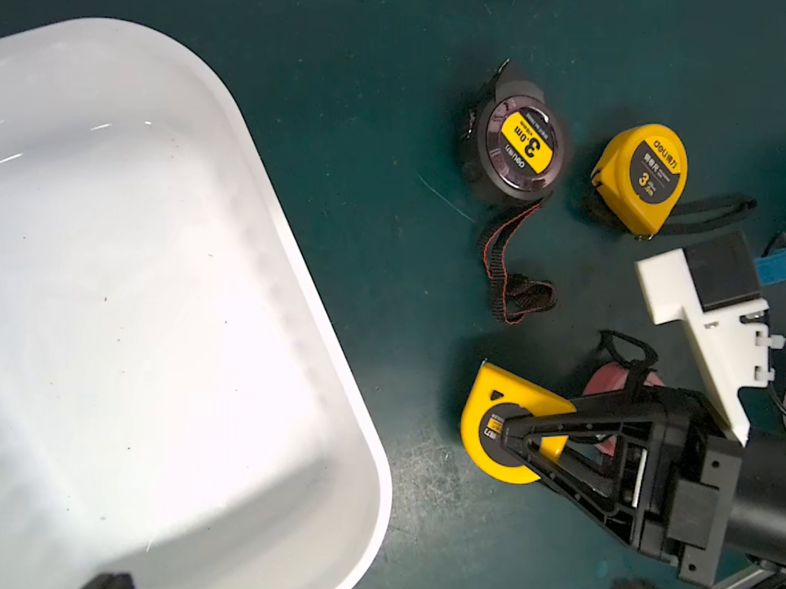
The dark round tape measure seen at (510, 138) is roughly 6.0 cm across.
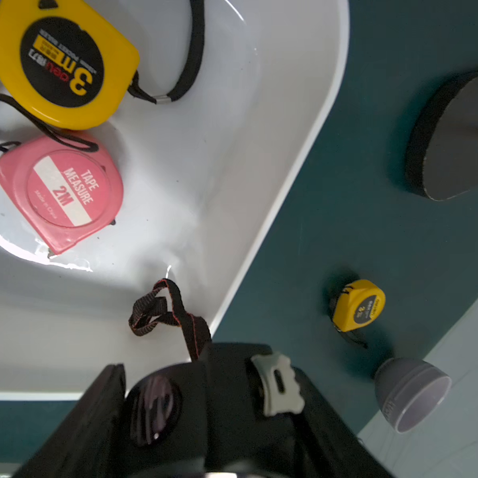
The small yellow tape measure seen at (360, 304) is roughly 6.3 cm across.
